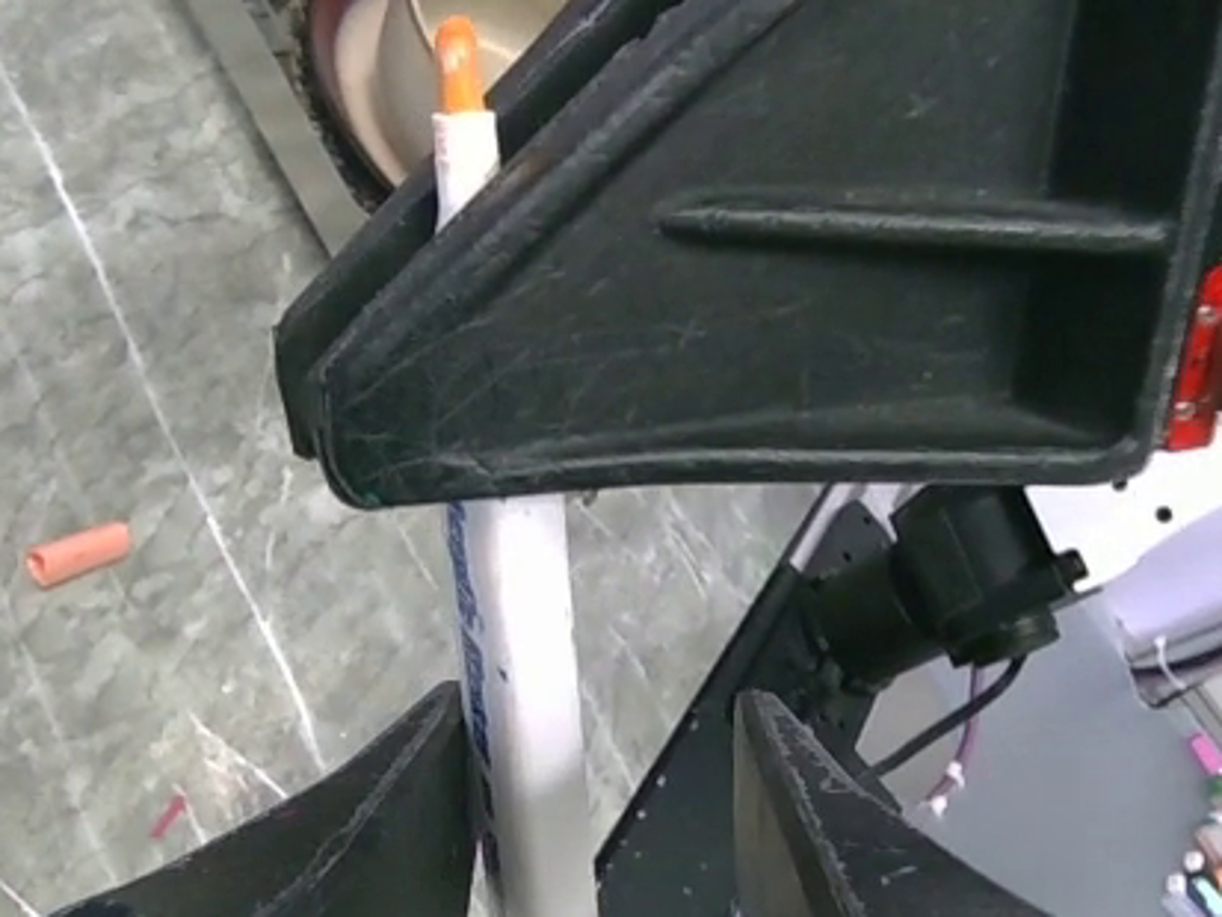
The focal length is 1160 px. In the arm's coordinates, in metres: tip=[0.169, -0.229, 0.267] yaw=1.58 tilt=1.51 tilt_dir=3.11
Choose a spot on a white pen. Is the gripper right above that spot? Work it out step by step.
White pen: at (504, 539)
Going straight down, the gripper lands at: (609, 713)
Error right in the image: about -0.034 m
Error up in the image: about -0.006 m (measured in the arm's xy plane; from this camera angle, the point appears above the landing spot)
Image right, in the arm's axes = (cos(yaw), sin(yaw)) = (cos(1.58), sin(1.58)) = (-0.009, 1.000)
Image up, in the arm's axes = (-sin(yaw), cos(yaw)) = (-1.000, -0.009)
Move = error right * image right + error up * image up = -0.034 * (-0.009, 1.000) + (-0.006) * (-1.000, -0.009) = (0.006, -0.034) m
Goal = tip + move = (0.169, -0.229) + (0.006, -0.034) = (0.175, -0.263) m
Distance to move = sqrt(0.006^2 + (-0.034)^2) = 0.035 m
Lined up (within 0.02 m)? 0.035 >= 0.02, so no
